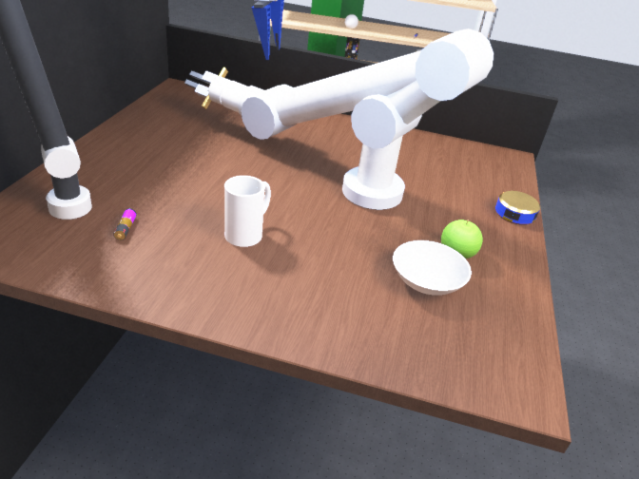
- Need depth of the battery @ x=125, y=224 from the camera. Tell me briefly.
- It's about 96.1cm away.
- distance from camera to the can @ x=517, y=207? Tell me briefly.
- Looks like 112.3cm.
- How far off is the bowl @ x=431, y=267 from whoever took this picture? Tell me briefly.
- Somewhere near 98.2cm.
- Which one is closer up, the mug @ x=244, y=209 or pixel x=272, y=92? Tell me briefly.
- The mug @ x=244, y=209 sits closer.
